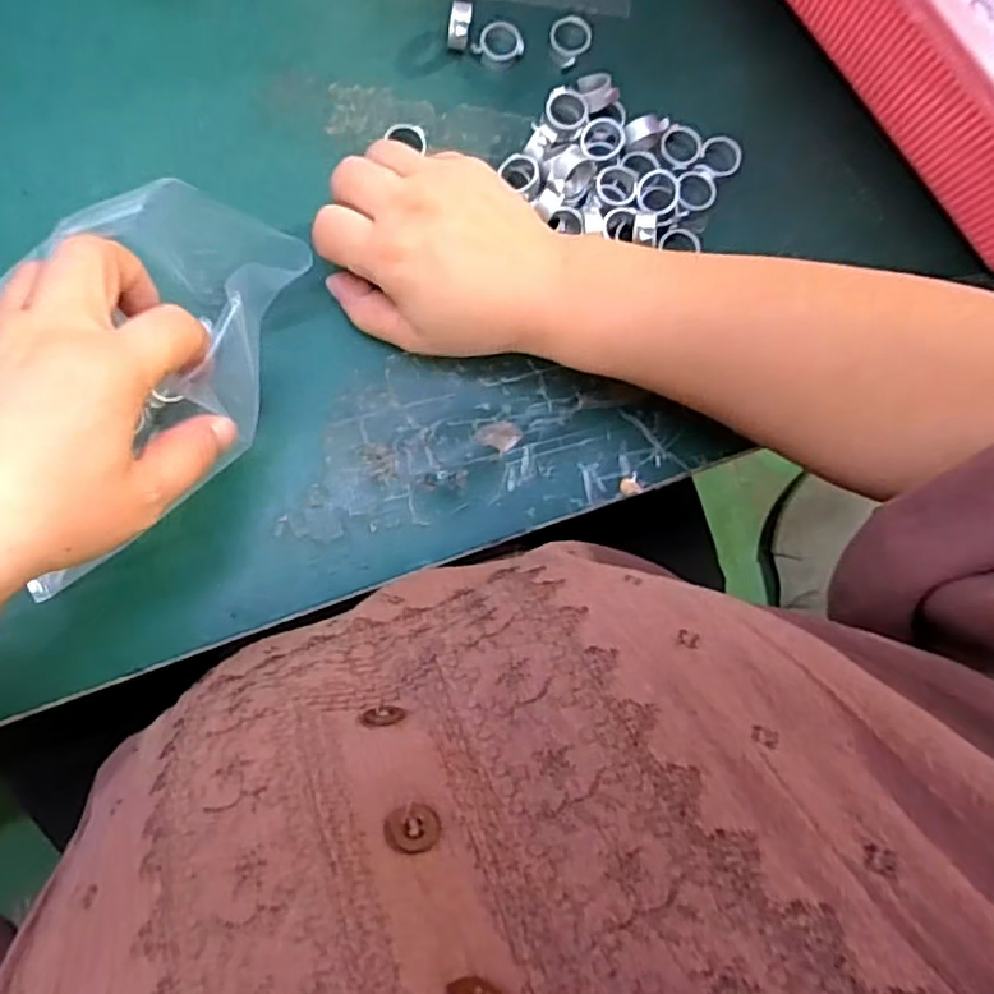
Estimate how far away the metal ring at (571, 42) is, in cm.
37.6
